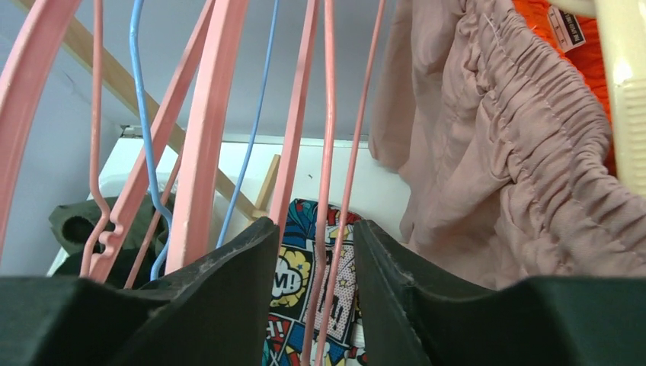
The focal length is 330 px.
> Is it the gathered waistband at (533, 114) or point (102, 112) that's closer to the camera?
The gathered waistband at (533, 114).
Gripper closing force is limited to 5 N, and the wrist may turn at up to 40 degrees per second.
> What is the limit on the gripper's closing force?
The gripper's closing force is limited to 5 N.
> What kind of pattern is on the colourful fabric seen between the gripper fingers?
It has a comic-style print with cartoon drawings and lettering in several colours.
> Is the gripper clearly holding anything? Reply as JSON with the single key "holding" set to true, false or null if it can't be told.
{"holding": null}
> Compared with point (265, 92), is point (222, 62) farther from the camera? Return a boolean.
False
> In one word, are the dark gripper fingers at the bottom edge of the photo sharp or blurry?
blurry
